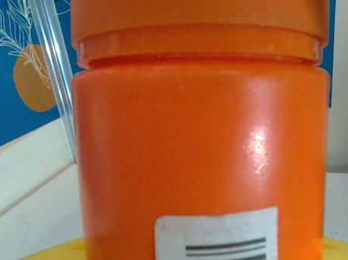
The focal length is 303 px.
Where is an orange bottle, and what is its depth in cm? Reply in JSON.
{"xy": [199, 143], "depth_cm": 4.9}
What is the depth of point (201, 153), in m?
0.050
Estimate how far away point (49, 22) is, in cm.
72.3
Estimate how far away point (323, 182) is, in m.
0.062
